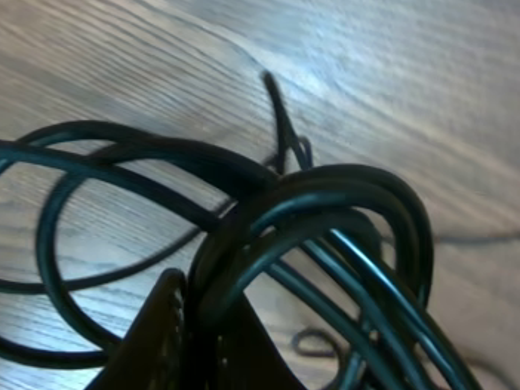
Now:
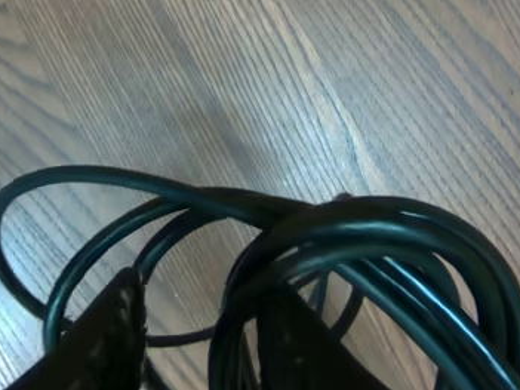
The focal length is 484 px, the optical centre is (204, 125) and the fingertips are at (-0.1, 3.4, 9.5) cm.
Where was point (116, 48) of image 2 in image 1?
out of view
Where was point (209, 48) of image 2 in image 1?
[65, 58]
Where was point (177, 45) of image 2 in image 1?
[38, 76]
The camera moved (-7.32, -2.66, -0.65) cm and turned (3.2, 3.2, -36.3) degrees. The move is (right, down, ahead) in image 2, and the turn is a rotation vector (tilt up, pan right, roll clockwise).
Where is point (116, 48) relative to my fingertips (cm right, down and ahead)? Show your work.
Match in image 1: out of view, so can't triangulate
Estimated depth ≈ 32.3 cm
Right of the camera = (x - centre x) * depth / focal length = (116 - 204) * 32.3 / 484 = -5.9 cm
Down from the camera = (y - centre y) * depth / focal length = (48 - 125) * 32.3 / 484 = -5.1 cm
From the fingertips = (right, down, depth) - fingertips = (-5.9, -5.1, 32.3) - (-0.1, 3.4, 9.5) = (-5.8, -8.5, 22.8) cm
Between the fingers? no
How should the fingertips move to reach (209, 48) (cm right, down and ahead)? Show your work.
Match in image 1: (65, 58)
Lens distortion: small
With the camera's turn undone = (65, 58) rotated by (-3.2, -3.2, 36.3) degrees = (98, 5)
Shift in x = 98 - 209 = -111 px
Pixels from centre = 98 - 204 = -106 px
Depth = (focal length * move right - pixels from centre * move ahead) / shift = (484 * (-7.32) - (-106) * (-0.65)) / (-111) = (-3542.88 - 68.9) / (-111) = -3611.78 / (-111) = 32.5 cm
Right of the camera = (x - centre x) * depth / focal length = (209 - 204) * 32.5 / 484 = 0.3 cm
Down from the camera = (y - centre y) * depth / focal length = (48 - 125) * 32.5 / 484 = -5.2 cm
From the fingertips = (right, down, depth) - fingertips = (0.3, -5.2, 32.5) - (-0.1, 3.4, 9.5) = (0.4, -8.6, 23.0) cm
Between the fingers? no
